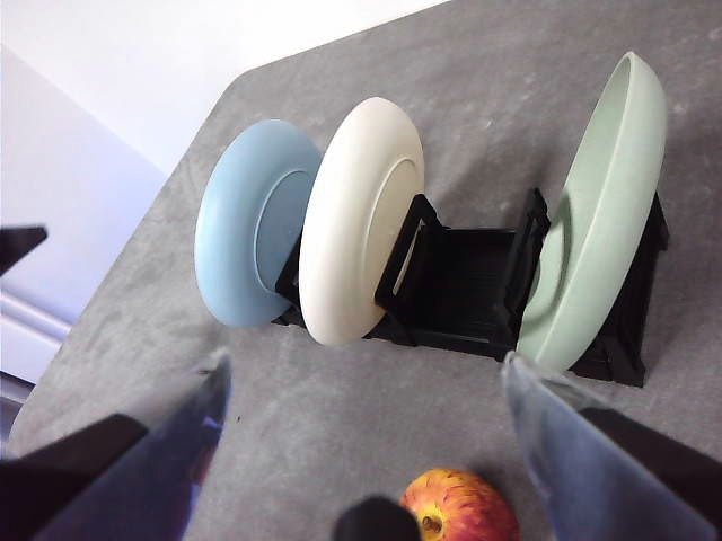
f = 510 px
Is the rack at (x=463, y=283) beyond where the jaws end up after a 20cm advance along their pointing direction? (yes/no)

Yes.

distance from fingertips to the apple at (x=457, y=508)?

About 19.6cm.

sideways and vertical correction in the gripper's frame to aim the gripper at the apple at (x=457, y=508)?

5.0cm to the right, 15.8cm down.

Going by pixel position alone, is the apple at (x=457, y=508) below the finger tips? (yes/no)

Yes.

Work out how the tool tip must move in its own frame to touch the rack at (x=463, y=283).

8.2cm to the right, 10.0cm down, 29.3cm forward.

